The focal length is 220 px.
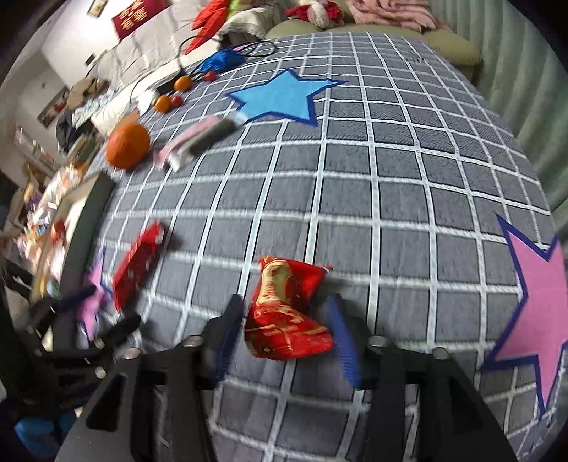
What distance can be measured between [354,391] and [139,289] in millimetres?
187

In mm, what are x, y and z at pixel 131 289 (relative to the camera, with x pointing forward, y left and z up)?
(158, 138, -41)

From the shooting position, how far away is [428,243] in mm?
124

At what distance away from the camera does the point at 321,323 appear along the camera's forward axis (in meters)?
0.122

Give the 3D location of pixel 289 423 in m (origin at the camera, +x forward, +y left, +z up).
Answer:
(0.097, -0.001, -0.105)

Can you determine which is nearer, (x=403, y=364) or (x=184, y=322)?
(x=403, y=364)

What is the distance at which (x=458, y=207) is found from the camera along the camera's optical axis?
12.6 centimetres

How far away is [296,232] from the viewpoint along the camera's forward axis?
0.148 m

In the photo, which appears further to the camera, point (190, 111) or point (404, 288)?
point (190, 111)

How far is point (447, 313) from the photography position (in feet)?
0.343

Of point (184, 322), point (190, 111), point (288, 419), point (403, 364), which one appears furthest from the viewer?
point (190, 111)

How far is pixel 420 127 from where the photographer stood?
0.532ft

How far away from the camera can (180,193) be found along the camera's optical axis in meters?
0.193

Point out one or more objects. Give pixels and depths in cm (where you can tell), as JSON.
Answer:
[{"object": "dark red wall banner", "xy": [141, 15]}, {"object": "crinkled red-and-gold snack packet", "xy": [289, 313], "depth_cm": 10.3}]

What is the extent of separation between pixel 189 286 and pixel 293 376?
98 mm

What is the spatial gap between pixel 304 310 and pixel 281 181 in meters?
0.100

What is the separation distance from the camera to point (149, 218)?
19.1cm

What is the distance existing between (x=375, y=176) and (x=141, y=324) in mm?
226
